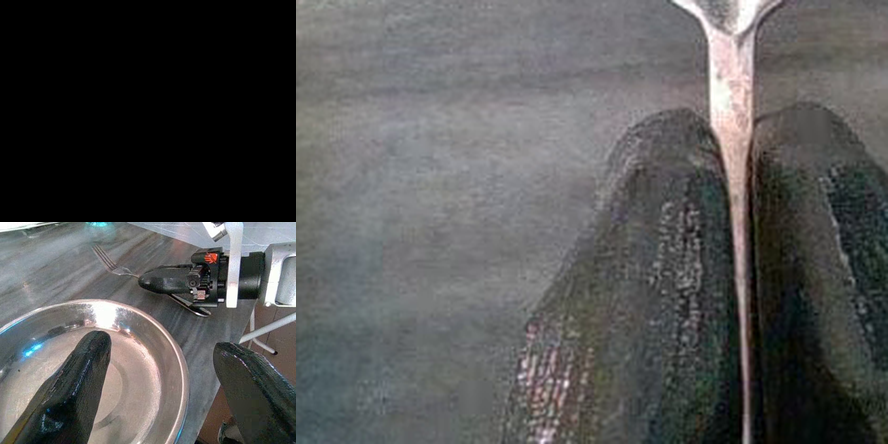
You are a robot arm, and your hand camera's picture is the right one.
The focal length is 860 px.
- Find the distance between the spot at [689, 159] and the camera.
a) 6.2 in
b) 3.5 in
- b)
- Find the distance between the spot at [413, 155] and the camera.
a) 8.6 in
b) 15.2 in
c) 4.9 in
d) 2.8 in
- c)
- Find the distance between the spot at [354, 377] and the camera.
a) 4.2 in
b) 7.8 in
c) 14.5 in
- a)
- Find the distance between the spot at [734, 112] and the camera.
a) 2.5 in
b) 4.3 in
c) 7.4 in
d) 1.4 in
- b)
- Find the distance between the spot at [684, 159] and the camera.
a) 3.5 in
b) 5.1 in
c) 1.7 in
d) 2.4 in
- a)
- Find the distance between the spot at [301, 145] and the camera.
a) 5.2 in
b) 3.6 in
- a)
